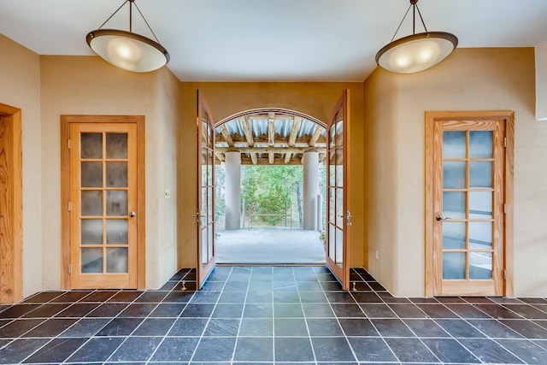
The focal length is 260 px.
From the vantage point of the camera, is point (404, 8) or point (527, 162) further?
point (527, 162)

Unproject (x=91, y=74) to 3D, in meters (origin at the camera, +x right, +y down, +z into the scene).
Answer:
(-2.19, -1.30, 3.11)

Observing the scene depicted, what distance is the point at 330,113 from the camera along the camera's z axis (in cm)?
392

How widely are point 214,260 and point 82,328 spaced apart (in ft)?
5.98

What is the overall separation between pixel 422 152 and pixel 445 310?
5.48 feet

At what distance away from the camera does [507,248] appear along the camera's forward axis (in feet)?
9.53

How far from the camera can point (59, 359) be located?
189 cm

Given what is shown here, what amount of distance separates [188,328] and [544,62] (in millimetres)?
4617

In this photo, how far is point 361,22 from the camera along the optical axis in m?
2.44

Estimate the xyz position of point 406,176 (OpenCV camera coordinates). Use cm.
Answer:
(151, -7, 294)

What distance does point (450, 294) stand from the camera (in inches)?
115

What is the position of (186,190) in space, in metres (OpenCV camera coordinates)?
(-1.30, 0.12, 3.87)

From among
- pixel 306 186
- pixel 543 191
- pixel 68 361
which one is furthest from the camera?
pixel 306 186

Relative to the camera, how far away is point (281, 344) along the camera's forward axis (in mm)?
2070

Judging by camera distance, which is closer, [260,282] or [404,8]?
[404,8]

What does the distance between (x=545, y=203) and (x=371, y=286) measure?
2142mm

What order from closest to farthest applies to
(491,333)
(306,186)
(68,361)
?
1. (68,361)
2. (491,333)
3. (306,186)

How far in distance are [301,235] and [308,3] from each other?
5774 mm

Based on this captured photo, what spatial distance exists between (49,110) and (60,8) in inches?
53.2

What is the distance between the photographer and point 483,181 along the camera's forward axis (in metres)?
2.95

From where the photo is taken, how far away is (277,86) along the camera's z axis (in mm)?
3908

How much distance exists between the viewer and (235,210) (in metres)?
8.40
